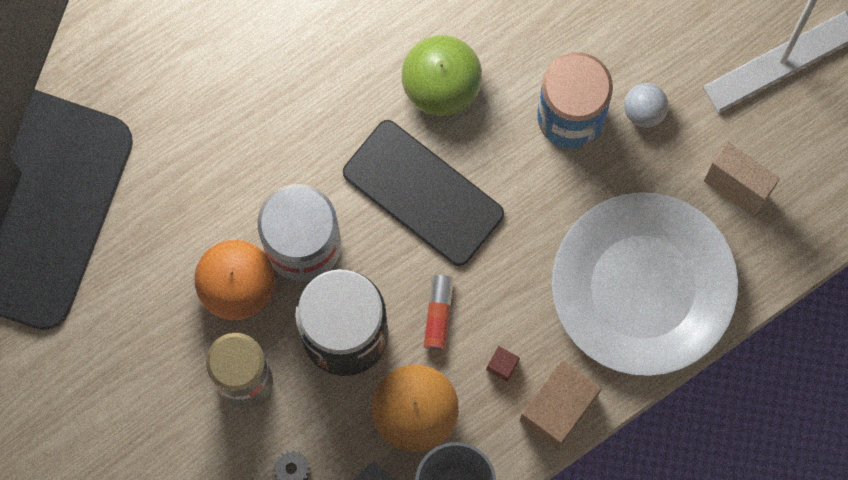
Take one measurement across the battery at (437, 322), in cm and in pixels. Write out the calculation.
True size ≈ 7.1 cm
Edges: (434, 349), (443, 275)
Apparent size = √((443 − 434)² + (349 − 275)²) = 75 px
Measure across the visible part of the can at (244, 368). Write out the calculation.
True size ≈ 5.1 cm
Edges: (214, 383), (265, 358)
Apparent size = √((265 − 214)² + (383 − 358)²) = 57 px
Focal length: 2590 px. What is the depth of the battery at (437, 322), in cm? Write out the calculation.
Depth = focal length × true size / apparent size = 2590 × 7.1 / 75 = 245.2 cm
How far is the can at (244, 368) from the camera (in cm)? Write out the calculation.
Depth = focal length × true size / apparent size = 2590 × 5.1 / 57 = 231.7 cm
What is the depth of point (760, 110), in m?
2.521
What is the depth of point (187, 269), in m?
2.494
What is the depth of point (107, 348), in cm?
247.9
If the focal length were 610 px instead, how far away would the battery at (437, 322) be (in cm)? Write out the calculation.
Depth = focal length × true size / apparent size = 610 × 7.1 / 75 = 57.7 cm
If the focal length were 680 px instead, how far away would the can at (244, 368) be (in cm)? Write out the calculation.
Depth = focal length × true size / apparent size = 680 × 5.1 / 57 = 60.8 cm
